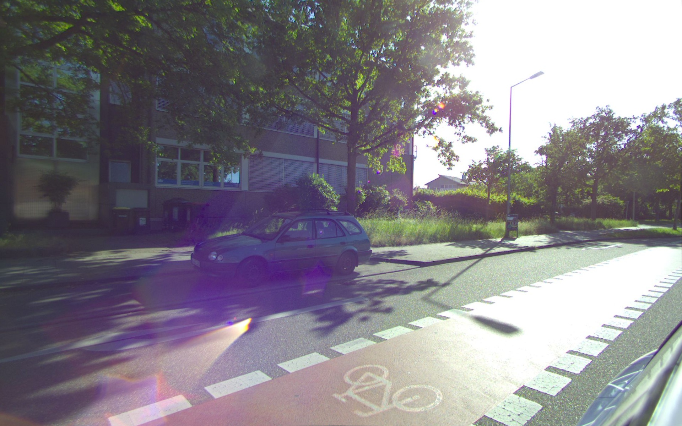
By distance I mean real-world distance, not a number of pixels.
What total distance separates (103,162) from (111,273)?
12.2 m

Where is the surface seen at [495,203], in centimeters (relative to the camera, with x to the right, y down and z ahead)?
(1263, -38, 2798)

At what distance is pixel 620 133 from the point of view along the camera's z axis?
115ft

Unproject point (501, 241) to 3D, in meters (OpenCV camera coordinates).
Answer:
(7.53, 1.44, 16.12)

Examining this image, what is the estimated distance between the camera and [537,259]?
444 inches

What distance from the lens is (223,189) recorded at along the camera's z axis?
20.1m

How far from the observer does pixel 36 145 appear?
1652cm

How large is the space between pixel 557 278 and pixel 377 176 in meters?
20.7

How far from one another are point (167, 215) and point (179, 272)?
10.0 metres

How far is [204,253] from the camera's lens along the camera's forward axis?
6.71 metres

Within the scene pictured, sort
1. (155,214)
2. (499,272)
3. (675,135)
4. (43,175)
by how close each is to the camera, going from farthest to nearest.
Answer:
1. (675,135)
2. (155,214)
3. (43,175)
4. (499,272)

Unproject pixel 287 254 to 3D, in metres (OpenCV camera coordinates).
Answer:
(-1.00, 0.89, 7.21)

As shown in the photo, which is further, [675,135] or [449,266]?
[675,135]

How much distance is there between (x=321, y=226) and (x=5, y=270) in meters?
6.55

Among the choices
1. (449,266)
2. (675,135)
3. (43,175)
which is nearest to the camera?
(449,266)

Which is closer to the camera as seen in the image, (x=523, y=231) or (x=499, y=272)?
(x=499, y=272)

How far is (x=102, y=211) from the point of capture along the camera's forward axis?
15234mm

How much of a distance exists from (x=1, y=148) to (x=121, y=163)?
588 cm

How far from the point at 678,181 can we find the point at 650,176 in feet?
6.96

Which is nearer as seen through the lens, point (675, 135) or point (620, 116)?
point (675, 135)

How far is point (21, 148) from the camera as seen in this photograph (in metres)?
16.0

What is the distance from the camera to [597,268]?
9722mm

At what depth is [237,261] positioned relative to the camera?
6.60 m
